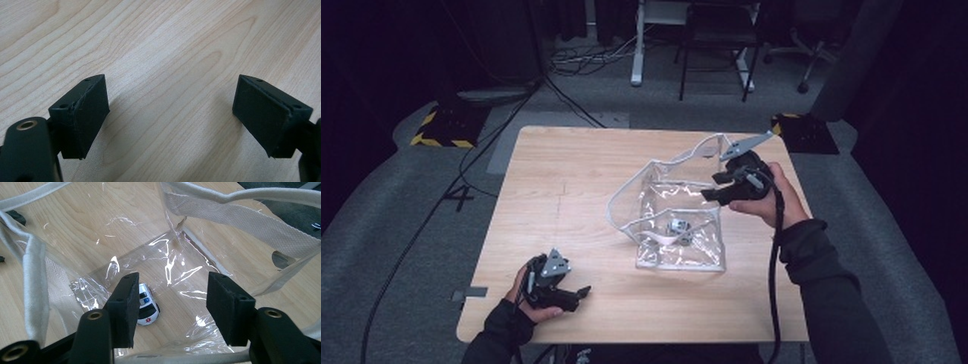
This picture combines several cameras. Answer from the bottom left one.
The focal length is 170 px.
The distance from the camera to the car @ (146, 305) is 23.2 cm.
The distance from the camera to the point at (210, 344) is 25.7 cm.
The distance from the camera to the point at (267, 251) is 33.0 cm.
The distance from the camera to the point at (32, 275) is 10.7 cm.
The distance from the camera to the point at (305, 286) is 30.8 cm.
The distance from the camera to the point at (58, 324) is 25.3 cm.
